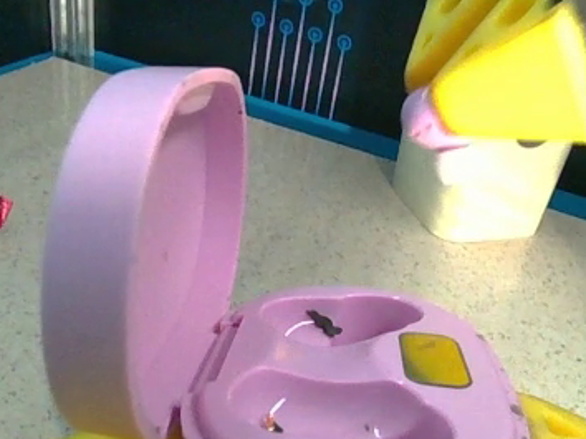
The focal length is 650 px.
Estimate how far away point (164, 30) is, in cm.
81.8
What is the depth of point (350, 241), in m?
0.55
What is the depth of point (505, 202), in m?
0.57
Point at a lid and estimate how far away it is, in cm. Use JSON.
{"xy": [111, 347], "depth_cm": 5.3}
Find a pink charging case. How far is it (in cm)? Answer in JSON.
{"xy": [355, 434], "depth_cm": 7.4}
